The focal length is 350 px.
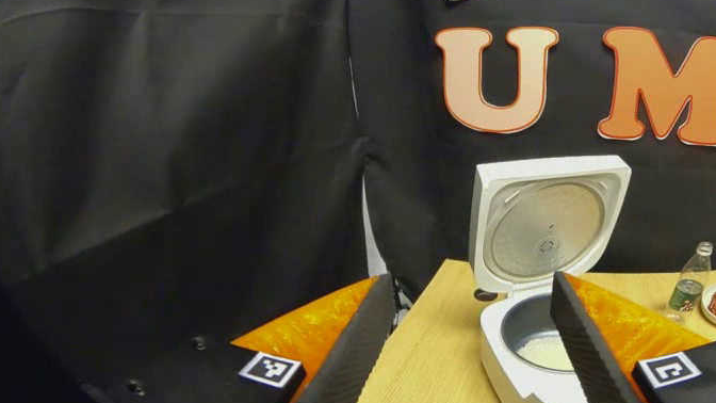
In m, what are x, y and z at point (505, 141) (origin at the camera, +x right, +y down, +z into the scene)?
(0.349, -0.160, 0.744)

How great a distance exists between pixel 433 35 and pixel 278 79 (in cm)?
40.3

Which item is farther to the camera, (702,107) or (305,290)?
(305,290)

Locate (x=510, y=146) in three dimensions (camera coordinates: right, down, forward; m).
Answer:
(0.361, -0.145, 0.741)

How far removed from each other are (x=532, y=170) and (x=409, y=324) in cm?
48.8

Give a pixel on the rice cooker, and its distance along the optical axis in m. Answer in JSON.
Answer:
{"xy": [535, 383], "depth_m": 0.332}

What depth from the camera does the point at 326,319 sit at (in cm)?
12.3

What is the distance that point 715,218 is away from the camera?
48.8 centimetres

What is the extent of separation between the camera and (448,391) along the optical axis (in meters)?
0.487

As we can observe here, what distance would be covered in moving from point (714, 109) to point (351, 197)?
1.004m

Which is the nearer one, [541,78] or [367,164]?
[541,78]

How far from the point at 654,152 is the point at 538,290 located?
0.476 metres

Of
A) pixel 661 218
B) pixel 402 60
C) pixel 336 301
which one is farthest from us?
pixel 402 60

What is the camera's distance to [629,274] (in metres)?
0.640

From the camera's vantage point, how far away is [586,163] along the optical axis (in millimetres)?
345

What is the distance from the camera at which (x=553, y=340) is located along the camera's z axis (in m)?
0.500

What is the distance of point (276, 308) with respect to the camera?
801 millimetres

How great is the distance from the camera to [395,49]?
82.5 centimetres
